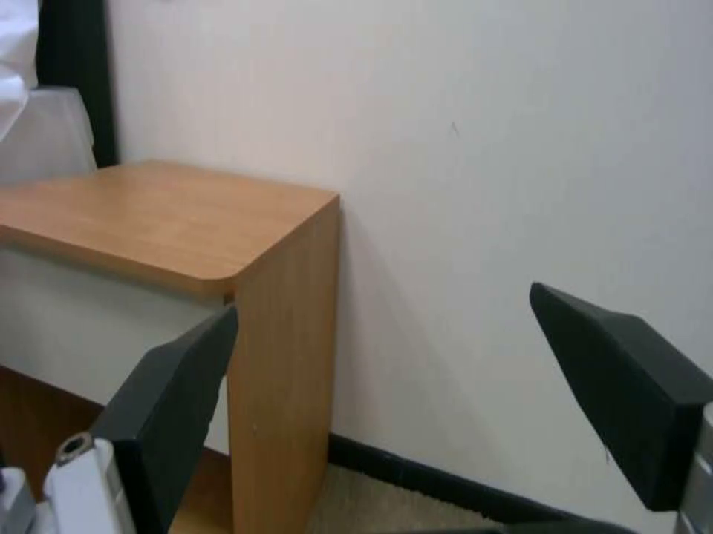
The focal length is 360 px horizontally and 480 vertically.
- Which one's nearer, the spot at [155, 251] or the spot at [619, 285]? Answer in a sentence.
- Of the spot at [155, 251] and the spot at [619, 285], the lower depth value goes to the spot at [155, 251].
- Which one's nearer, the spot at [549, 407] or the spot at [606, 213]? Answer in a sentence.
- Of the spot at [549, 407] and the spot at [606, 213], the lower depth value goes to the spot at [606, 213].
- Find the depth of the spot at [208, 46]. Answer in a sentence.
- The distance from the camera to the spot at [208, 46] is 63.3 centimeters.
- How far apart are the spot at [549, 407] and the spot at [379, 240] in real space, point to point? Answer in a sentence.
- The spot at [549, 407] and the spot at [379, 240] sit about 36.5 centimeters from each other.
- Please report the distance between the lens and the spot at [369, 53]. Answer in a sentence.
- Along the camera's viewing axis, the spot at [369, 53] is 56.4 centimeters out.
